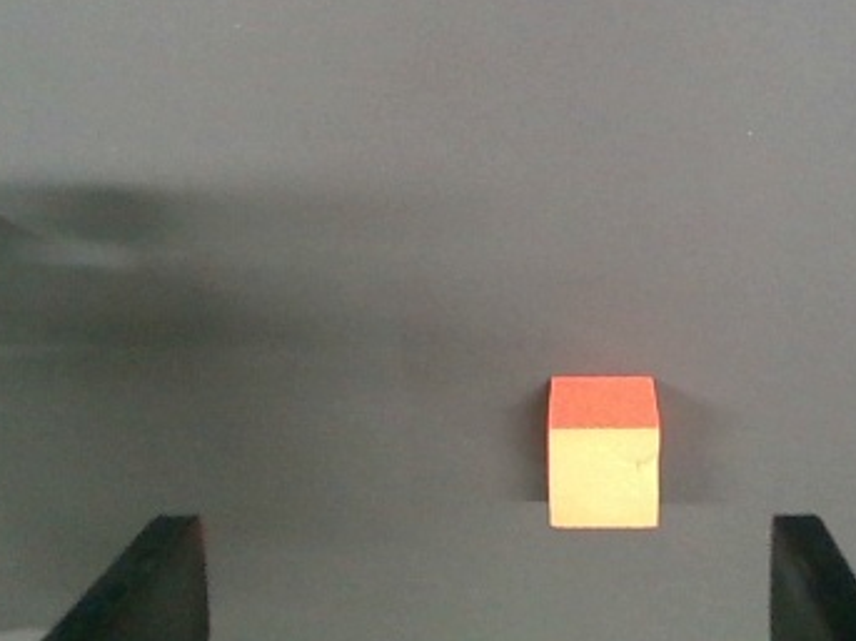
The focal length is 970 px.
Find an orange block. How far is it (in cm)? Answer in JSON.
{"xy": [602, 415], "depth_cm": 53.1}
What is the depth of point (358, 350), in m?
0.574
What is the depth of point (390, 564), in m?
0.616
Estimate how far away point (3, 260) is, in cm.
56.9
